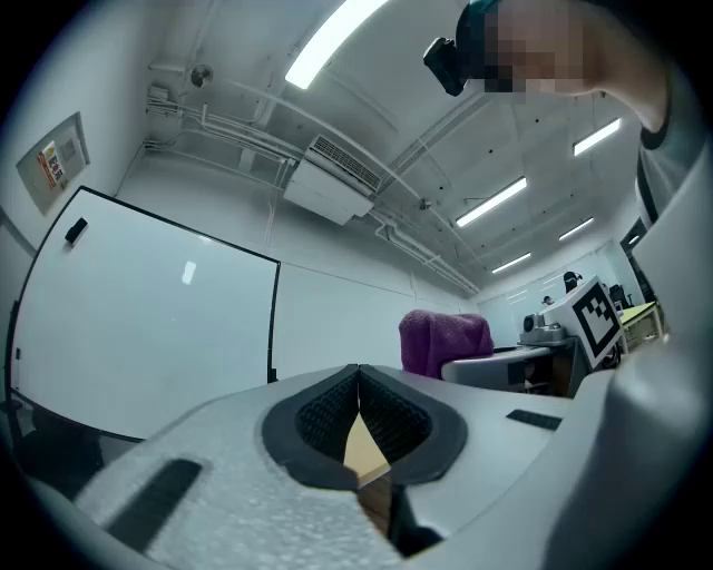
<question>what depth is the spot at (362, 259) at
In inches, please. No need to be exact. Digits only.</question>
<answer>98</answer>
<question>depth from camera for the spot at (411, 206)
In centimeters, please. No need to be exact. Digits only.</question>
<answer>292</answer>
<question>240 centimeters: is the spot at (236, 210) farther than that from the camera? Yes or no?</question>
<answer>no</answer>
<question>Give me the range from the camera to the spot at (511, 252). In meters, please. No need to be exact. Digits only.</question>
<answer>3.84</answer>
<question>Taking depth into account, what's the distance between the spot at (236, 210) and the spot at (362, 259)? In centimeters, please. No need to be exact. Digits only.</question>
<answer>174</answer>
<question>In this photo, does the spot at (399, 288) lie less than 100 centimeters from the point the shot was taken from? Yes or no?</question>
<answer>no</answer>
